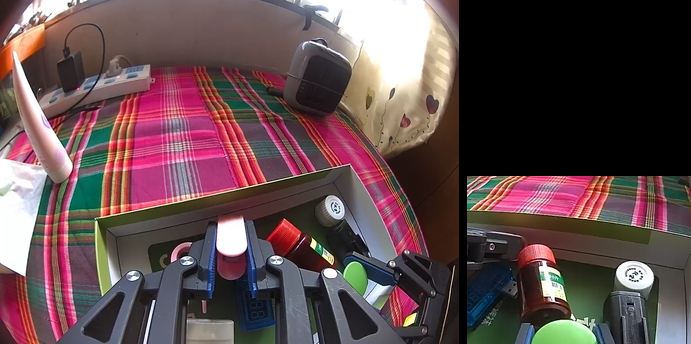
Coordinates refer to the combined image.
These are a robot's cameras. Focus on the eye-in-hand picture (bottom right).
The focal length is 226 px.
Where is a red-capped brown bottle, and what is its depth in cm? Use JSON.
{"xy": [543, 287], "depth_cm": 13.2}
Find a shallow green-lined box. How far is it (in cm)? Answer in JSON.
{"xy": [690, 284], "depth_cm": 14.7}
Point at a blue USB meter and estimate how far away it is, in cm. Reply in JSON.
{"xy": [481, 297], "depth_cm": 15.1}
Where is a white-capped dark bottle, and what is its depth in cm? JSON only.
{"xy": [635, 278], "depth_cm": 14.5}
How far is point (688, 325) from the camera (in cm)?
13.5
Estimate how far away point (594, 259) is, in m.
0.186
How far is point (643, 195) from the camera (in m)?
0.266
